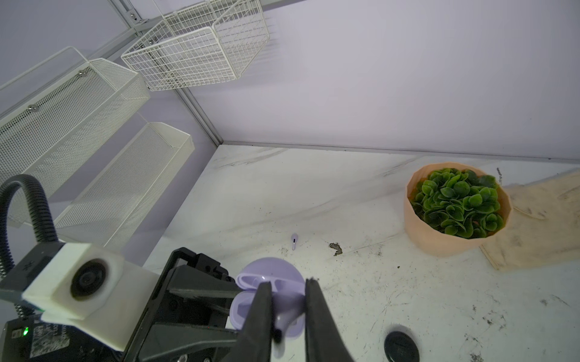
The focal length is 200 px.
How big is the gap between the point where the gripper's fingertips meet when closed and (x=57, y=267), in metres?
0.130

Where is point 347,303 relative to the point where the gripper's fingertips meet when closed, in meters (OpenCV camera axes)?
(0.119, 0.183, 0.298)

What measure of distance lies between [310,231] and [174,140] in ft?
1.537

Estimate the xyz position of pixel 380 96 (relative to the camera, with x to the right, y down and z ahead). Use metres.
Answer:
(0.218, -0.171, 0.470)

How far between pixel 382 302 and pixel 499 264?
0.205m

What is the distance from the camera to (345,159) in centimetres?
59.0

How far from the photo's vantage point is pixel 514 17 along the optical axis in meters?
0.303

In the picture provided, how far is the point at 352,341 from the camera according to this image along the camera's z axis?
35.9 centimetres

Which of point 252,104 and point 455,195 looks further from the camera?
point 252,104

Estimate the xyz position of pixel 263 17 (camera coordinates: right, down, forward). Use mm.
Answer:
(-47, -303, 417)

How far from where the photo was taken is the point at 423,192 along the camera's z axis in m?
0.367

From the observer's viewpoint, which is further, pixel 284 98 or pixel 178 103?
pixel 178 103

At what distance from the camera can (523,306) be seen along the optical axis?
12.63 inches

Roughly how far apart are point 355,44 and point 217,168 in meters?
0.559

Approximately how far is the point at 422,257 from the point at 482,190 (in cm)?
15.9

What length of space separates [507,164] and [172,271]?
25.73 inches

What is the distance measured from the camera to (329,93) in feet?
1.685

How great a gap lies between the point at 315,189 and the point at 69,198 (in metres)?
0.589

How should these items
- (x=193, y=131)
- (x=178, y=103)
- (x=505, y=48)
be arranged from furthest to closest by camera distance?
1. (x=193, y=131)
2. (x=178, y=103)
3. (x=505, y=48)

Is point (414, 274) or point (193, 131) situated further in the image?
point (193, 131)

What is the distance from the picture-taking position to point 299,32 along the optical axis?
1.409ft

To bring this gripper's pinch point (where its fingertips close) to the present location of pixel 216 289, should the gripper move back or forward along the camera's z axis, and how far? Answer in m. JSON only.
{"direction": "forward", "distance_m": 0.058}

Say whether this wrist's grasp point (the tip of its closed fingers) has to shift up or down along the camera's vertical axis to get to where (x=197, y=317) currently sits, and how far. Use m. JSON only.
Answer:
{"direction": "down", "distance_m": 0.066}

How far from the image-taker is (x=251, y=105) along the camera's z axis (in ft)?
2.117

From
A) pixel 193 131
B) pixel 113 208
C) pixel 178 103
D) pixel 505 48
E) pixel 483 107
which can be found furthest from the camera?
pixel 193 131

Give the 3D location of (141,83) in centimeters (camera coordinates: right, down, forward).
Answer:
(-31.8, -18.9, 44.7)

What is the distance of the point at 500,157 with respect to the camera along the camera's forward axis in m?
0.464
